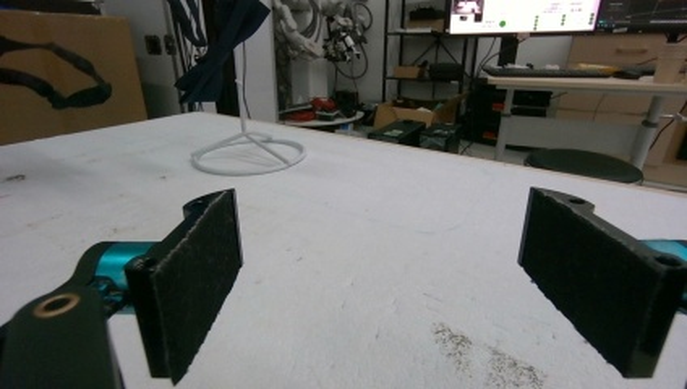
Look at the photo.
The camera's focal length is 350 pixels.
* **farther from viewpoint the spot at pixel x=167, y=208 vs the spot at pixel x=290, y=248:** The spot at pixel x=167, y=208
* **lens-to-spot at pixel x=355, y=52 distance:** 296 cm
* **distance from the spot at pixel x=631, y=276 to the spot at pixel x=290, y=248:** 20 cm
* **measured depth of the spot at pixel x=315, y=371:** 16 cm
